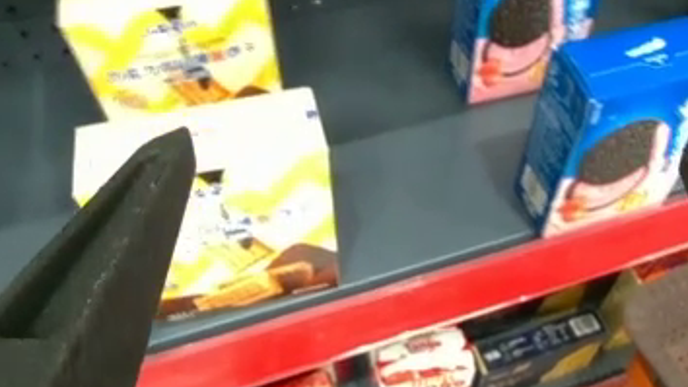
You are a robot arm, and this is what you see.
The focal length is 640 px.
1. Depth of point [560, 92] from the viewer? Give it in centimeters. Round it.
38 centimeters
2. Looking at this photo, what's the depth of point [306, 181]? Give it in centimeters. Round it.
33 centimeters
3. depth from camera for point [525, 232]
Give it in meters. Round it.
0.46 meters
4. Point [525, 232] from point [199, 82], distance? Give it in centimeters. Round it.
25 centimeters
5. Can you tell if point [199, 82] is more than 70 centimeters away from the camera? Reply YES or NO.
NO
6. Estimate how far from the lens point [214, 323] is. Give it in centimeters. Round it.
41 centimeters
